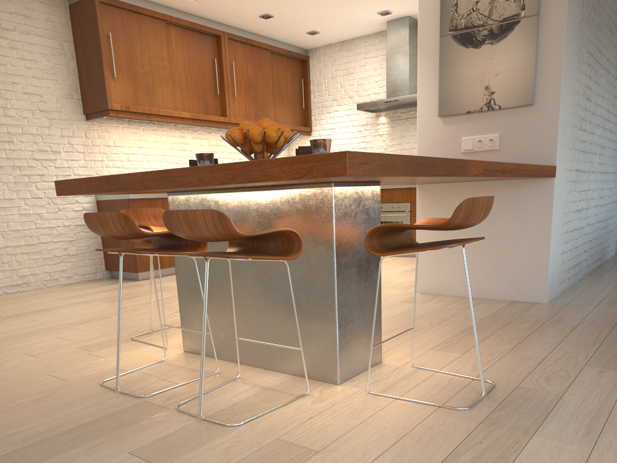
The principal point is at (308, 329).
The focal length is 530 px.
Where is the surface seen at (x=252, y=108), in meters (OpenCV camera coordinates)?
(-0.72, -2.84, 6.76)

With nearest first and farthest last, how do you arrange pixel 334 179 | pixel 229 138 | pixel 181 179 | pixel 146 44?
1. pixel 334 179
2. pixel 181 179
3. pixel 229 138
4. pixel 146 44

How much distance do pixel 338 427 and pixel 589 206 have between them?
12.3 ft

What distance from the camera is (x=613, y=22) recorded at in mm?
4369

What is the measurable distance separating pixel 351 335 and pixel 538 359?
3.04ft

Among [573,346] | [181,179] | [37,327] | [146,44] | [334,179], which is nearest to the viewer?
[334,179]

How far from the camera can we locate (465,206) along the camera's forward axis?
1.80 meters

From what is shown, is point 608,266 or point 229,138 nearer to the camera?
point 229,138

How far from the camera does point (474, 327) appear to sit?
2.02 metres

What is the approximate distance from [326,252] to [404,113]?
5419mm

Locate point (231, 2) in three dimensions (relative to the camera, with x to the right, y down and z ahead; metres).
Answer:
(-0.81, -3.45, 5.54)

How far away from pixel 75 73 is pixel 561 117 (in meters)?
4.61

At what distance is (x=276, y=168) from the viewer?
1.70 meters

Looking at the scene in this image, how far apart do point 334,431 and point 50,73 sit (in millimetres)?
5091

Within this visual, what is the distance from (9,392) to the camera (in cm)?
236

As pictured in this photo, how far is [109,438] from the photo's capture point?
1843 millimetres

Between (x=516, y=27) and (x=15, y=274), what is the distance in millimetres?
4730

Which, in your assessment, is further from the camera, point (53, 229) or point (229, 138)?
point (53, 229)

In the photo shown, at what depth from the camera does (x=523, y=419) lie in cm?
185

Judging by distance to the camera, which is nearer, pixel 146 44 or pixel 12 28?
pixel 12 28

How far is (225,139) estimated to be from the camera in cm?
238

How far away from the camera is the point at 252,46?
6630 millimetres

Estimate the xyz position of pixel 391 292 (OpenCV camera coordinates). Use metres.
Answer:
(0.68, -0.30, 4.31)
